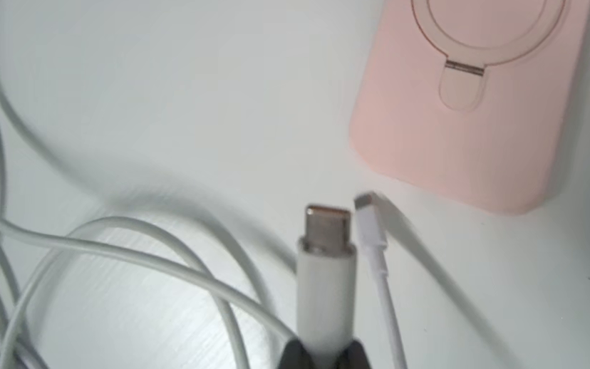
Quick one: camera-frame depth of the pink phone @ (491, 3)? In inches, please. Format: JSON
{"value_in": 6.9}
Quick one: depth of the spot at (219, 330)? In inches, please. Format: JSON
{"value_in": 8.6}
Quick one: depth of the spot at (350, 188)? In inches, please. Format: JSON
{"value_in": 8.0}
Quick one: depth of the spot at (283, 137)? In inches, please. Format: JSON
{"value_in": 8.4}
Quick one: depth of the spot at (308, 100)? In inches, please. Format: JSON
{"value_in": 8.2}
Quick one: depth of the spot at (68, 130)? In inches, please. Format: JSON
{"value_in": 9.9}
